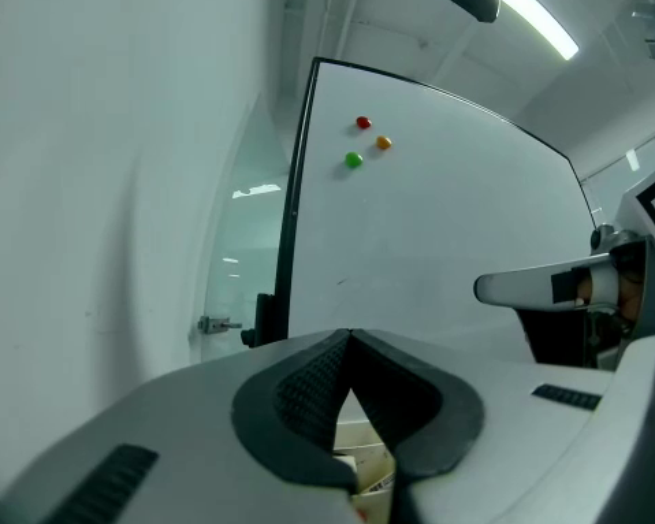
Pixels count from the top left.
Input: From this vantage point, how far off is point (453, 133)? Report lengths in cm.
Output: Around 37.2 centimetres.
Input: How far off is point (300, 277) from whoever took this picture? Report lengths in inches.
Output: Approximately 10.6 inches.
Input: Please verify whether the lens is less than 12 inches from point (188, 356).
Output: no
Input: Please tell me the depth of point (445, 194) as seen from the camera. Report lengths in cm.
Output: Roughly 32.7 centimetres from the viewpoint.
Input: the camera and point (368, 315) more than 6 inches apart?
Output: yes
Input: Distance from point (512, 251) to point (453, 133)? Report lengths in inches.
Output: Around 11.8 inches, point to point.
